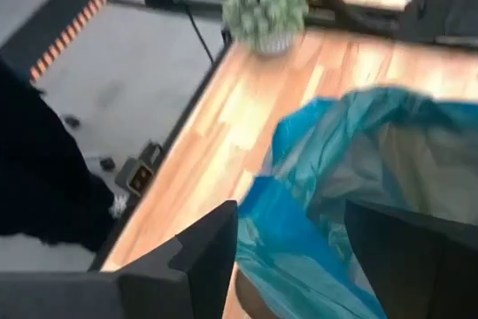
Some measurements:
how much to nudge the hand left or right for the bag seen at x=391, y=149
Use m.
Should be 0.091 m to the right.
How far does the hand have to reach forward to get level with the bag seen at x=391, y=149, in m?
The bag seen at x=391, y=149 is 0.120 m ahead.
